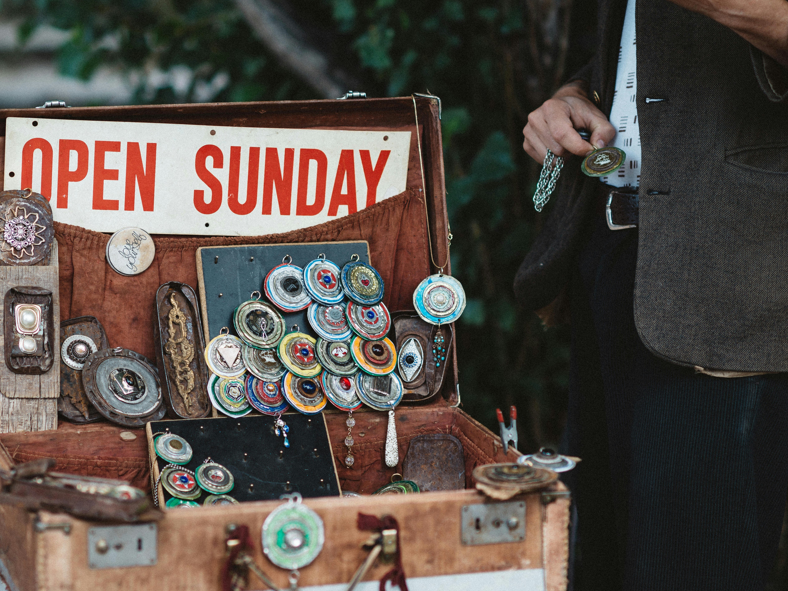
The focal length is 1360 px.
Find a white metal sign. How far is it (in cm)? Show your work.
Position in the image: (202, 173)
Edges: (3, 170), (406, 176)
Span in pixels = √((406 - 3)² + (176 - 170)²) = 403 px
True span ≈ 45.9 cm
Distance = focal length · true span / span in pixels = 1360 · 45.9 / 403 = 154.9 cm
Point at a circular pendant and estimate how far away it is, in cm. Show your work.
Position in the image: (292, 535)
Edges: (283, 568), (299, 495)
Span in pixels = √((299 - 283)² + (568 - 495)²) = 75 px
True span ≈ 6.5 cm
Distance = focal length · true span / span in pixels = 1360 · 6.5 / 75 = 117.9 cm
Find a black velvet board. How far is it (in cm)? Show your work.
Position in the image: (258, 454)
Edges: (149, 434), (336, 469)
Span in pixels = √((336 - 149)² + (469 - 434)²) = 190 px
True span ≈ 20.6 cm
Distance = focal length · true span / span in pixels = 1360 · 20.6 / 190 = 147.5 cm
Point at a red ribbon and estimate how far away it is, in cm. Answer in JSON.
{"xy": [397, 568], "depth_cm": 121.7}
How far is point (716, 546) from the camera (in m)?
1.283
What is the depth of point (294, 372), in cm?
152.0
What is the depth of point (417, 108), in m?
1.599
